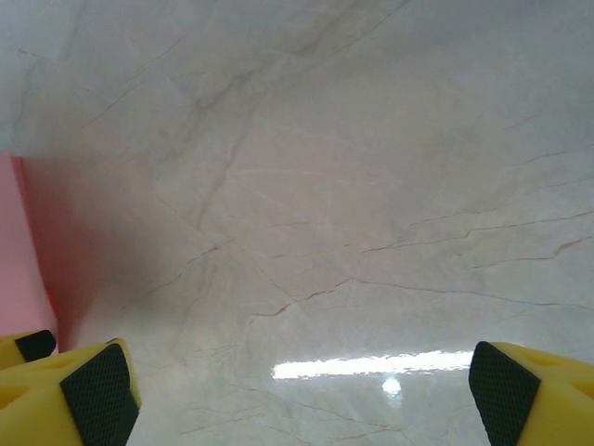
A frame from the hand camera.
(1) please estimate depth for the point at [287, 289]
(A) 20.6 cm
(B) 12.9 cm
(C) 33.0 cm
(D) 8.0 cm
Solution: (A) 20.6 cm
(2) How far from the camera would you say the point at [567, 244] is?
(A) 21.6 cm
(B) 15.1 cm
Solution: (B) 15.1 cm
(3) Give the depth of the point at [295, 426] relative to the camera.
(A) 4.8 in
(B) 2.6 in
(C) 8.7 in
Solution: (C) 8.7 in
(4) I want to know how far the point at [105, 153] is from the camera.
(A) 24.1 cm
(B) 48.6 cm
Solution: (A) 24.1 cm
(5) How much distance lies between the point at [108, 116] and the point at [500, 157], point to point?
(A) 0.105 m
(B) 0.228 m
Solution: (B) 0.228 m
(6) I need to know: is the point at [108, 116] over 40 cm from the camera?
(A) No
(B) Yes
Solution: (A) No
